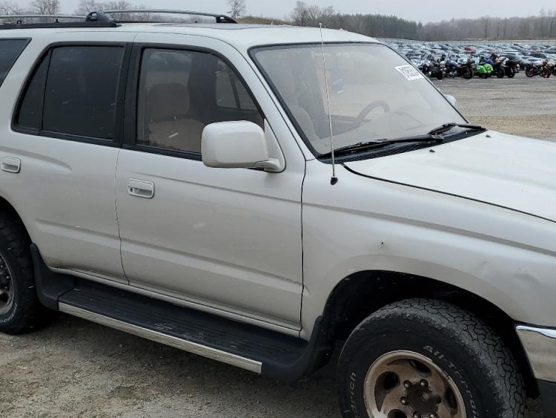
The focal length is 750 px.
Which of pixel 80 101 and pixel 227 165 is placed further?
pixel 80 101

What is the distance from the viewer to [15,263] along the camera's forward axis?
464cm

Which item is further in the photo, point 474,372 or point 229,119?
point 229,119

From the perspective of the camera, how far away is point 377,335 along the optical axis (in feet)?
10.1

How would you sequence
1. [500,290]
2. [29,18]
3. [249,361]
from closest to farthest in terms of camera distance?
[500,290] → [249,361] → [29,18]

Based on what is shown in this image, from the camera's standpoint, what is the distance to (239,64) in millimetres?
3629

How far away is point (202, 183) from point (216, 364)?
1318mm

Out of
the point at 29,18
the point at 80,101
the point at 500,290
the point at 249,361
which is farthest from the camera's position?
the point at 29,18

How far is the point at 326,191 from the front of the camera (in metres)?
3.24

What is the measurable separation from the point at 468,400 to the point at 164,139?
1986 mm

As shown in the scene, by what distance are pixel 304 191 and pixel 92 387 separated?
181 cm

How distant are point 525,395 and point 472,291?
503mm

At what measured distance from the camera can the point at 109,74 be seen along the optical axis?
415cm

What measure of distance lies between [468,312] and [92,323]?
3.04 m

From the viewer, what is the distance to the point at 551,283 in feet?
8.78

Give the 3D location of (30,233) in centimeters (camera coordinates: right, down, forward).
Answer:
(-148, 15, 455)

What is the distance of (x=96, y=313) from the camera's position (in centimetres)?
418

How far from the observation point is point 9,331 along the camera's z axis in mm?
4913

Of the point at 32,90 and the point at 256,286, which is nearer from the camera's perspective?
the point at 256,286

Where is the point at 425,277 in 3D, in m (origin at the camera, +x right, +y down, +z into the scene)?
(0.60, 0.28, 3.01)

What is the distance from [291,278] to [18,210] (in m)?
1.99

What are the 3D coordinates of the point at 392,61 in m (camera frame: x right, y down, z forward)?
(0.66, -0.85, 4.37)

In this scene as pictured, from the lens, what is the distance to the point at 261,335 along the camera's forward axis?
12.0 ft
